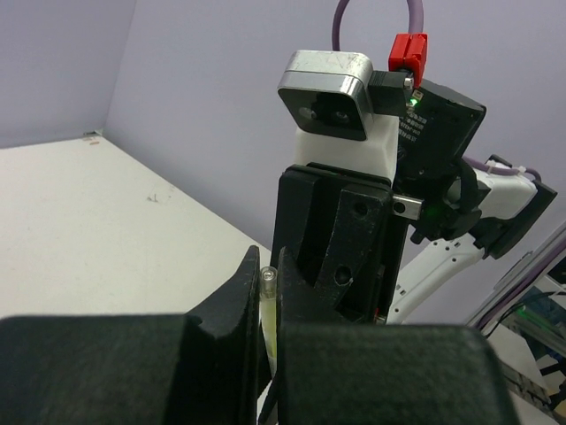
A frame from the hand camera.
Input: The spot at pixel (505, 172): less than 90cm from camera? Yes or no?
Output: yes
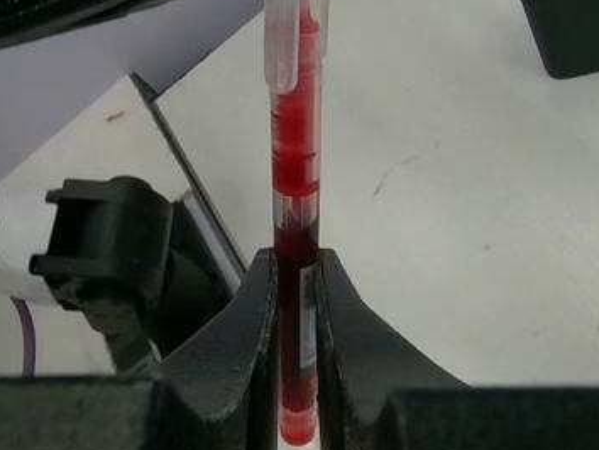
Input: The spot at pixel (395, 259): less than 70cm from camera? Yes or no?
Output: yes
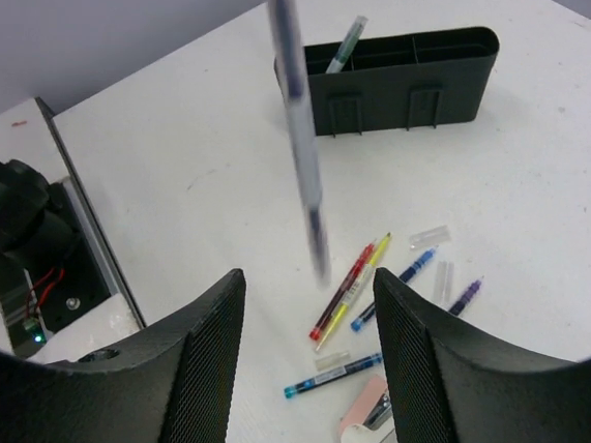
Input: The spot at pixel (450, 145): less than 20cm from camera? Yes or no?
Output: no
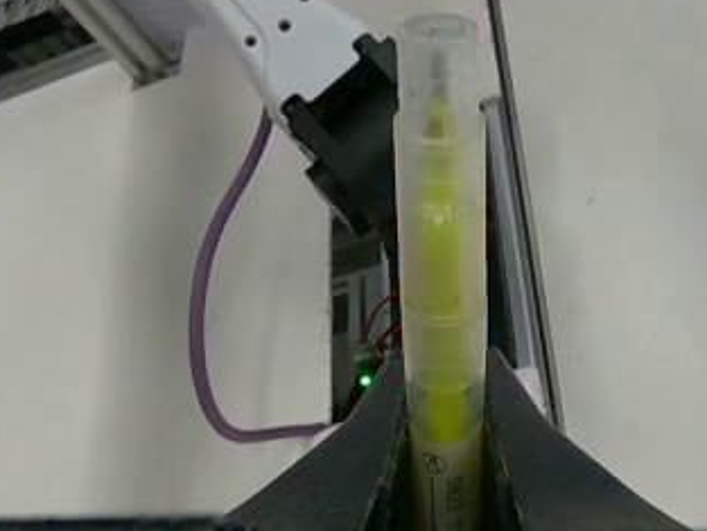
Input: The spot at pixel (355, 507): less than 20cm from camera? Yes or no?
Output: yes
